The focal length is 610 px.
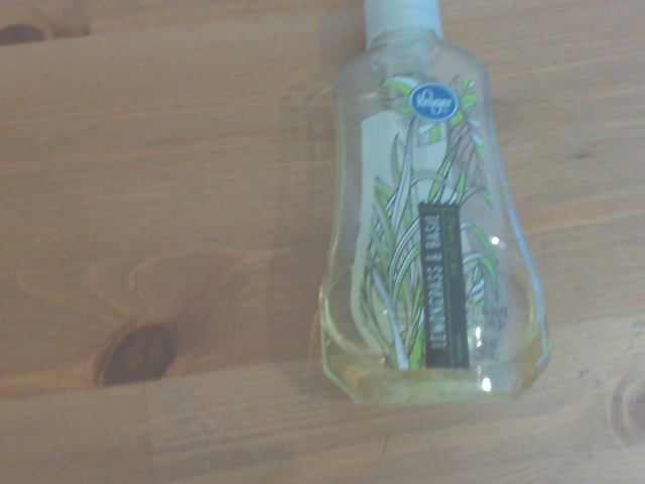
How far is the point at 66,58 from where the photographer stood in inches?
9.38

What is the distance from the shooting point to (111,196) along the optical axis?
0.23 metres

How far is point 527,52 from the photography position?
24.6 cm

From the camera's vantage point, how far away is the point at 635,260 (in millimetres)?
232

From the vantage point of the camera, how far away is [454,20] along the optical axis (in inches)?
9.75

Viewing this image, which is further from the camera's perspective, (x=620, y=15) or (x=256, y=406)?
(x=620, y=15)

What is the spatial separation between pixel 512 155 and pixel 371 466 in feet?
0.42

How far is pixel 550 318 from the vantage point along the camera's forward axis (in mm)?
227

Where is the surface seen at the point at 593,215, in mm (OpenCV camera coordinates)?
(104, -13, 235)

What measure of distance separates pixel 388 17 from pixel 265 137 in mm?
62

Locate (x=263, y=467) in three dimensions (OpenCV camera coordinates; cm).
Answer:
(-1.9, 7.6, 21.3)

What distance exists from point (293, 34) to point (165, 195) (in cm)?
8.2

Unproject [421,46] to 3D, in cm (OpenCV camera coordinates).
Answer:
(3.5, -6.9, 20.9)

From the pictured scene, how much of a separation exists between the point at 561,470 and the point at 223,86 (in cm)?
18.9

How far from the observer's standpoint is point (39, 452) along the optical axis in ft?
0.69

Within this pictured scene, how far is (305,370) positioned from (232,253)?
5.1 centimetres

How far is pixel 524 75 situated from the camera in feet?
0.80

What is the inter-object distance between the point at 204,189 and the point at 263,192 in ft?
0.07

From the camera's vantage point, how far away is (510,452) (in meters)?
0.22
